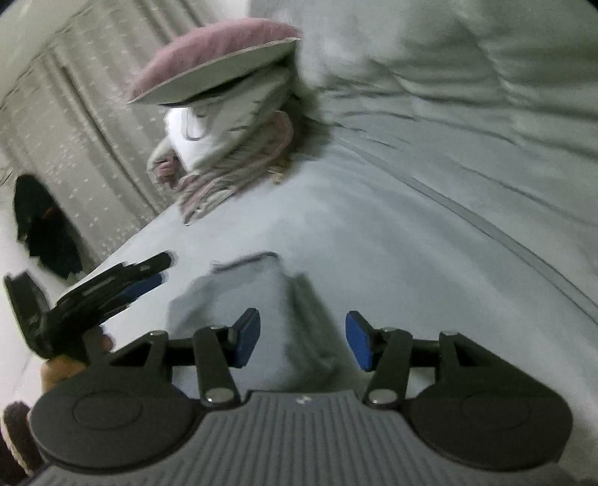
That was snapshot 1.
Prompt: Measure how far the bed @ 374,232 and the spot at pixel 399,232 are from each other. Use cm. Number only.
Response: 3.1

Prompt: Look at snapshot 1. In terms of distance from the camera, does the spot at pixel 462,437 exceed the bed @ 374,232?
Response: No.

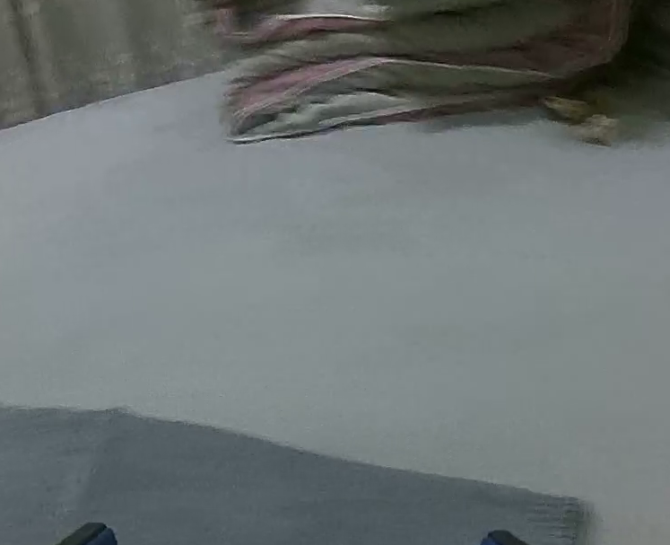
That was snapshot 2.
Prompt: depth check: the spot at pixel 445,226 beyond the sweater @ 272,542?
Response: Yes.

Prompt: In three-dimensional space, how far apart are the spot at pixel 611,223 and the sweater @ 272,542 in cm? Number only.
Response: 28.3

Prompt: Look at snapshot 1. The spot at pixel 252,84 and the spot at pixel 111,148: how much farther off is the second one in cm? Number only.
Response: 123.2

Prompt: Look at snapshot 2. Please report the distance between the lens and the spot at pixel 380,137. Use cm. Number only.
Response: 62.9

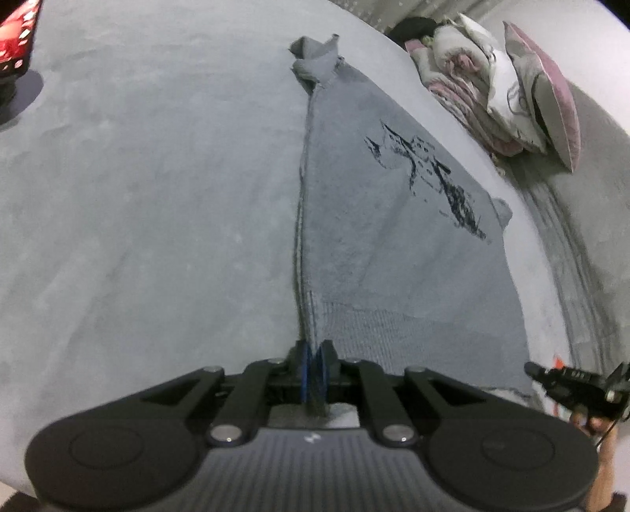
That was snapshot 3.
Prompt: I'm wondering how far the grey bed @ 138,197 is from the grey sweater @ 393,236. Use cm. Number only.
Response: 20.7

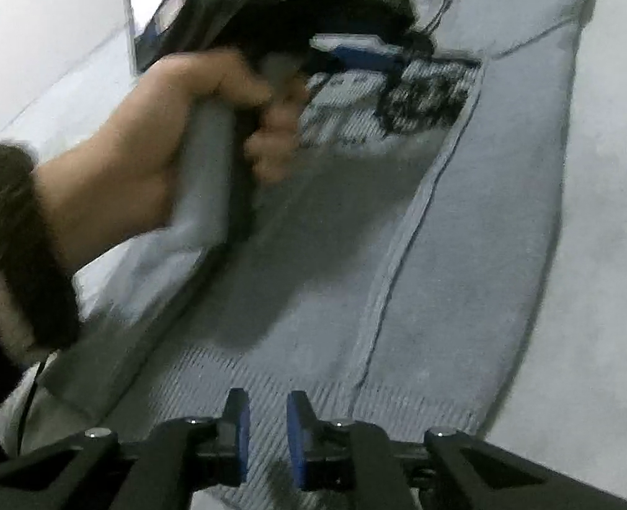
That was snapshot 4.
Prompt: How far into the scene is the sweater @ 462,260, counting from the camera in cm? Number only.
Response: 18.6

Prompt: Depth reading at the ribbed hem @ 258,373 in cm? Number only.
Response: 19.3

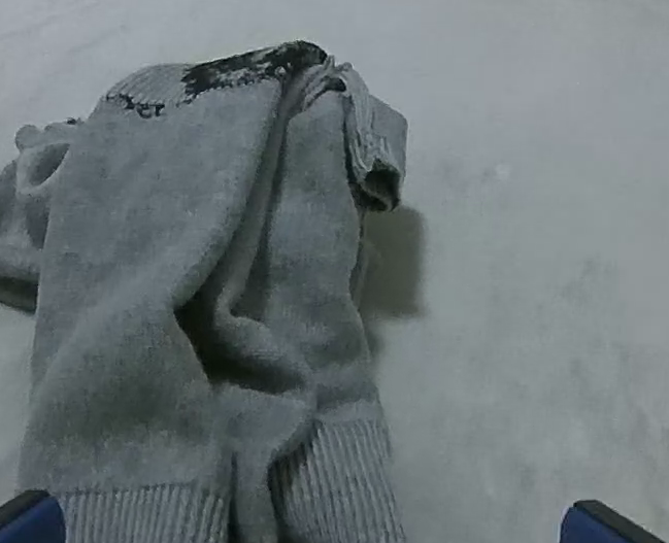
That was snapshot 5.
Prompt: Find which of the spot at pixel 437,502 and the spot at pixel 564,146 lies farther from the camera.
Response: spot at pixel 564,146

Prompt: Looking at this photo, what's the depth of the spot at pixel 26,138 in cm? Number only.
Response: 37.0

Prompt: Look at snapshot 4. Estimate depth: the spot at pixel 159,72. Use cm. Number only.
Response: 19.9

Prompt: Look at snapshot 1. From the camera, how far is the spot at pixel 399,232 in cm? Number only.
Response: 27.4

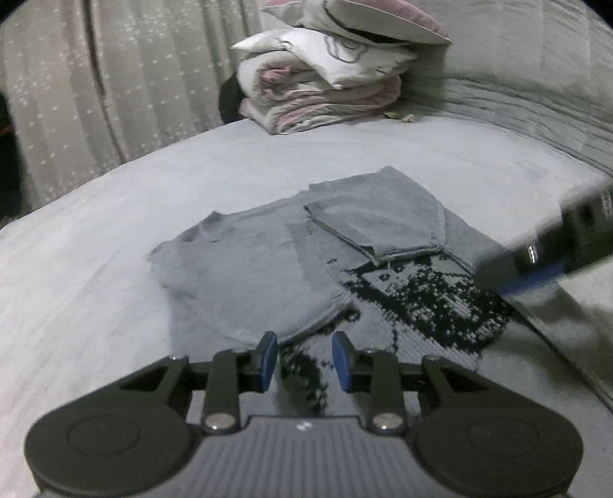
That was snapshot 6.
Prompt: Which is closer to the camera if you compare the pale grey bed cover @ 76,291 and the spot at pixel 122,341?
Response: spot at pixel 122,341

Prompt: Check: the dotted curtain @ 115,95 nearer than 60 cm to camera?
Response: No.

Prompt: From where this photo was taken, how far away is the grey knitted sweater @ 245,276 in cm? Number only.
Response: 27.0

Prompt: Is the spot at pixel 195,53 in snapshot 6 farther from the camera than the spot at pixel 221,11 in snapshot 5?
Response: Yes.

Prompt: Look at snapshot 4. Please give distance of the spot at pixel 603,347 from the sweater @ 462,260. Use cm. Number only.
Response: 6.9

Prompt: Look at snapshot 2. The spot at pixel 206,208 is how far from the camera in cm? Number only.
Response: 52.2

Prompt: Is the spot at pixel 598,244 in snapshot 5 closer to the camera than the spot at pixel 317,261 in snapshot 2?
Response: Yes.

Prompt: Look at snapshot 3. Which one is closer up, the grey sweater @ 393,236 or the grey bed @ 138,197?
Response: grey bed

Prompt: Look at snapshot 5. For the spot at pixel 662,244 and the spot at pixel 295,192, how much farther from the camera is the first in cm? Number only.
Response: 6.8

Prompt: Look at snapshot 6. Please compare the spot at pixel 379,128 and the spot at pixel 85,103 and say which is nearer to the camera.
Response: spot at pixel 379,128

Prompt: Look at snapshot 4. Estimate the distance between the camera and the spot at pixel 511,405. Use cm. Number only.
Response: 14.3

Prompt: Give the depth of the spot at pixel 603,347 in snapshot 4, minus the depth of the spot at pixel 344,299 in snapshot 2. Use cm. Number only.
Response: -20.6

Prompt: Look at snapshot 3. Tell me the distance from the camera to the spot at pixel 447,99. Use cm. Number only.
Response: 81.9

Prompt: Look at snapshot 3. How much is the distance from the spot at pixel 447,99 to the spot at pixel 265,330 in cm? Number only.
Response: 105.5

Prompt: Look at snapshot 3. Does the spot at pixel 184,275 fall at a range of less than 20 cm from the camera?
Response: Yes.

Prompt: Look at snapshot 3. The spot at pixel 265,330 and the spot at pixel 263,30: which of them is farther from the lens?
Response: spot at pixel 263,30

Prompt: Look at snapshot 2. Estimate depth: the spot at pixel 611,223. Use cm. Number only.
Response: 37.9

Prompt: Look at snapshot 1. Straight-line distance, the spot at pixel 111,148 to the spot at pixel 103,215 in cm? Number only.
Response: 61.6

